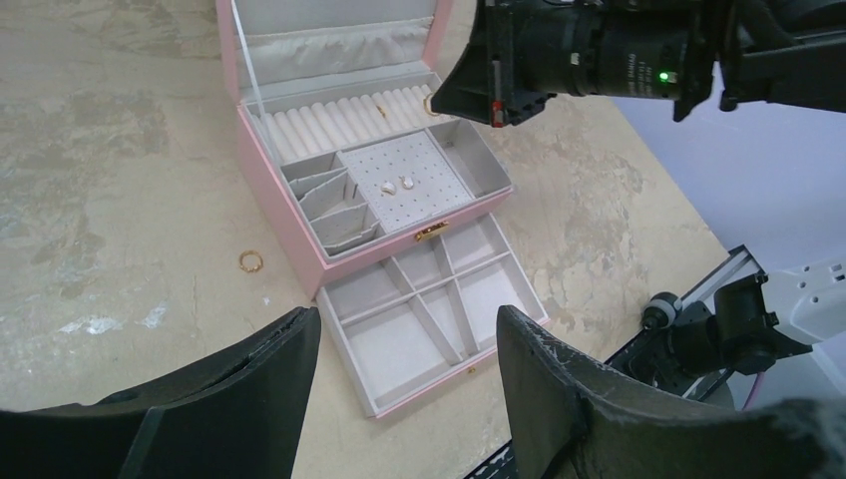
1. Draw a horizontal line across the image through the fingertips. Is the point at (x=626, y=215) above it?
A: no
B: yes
B
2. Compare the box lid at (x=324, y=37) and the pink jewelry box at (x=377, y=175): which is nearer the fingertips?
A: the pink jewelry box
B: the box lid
A
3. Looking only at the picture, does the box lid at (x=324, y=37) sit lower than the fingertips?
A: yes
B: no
B
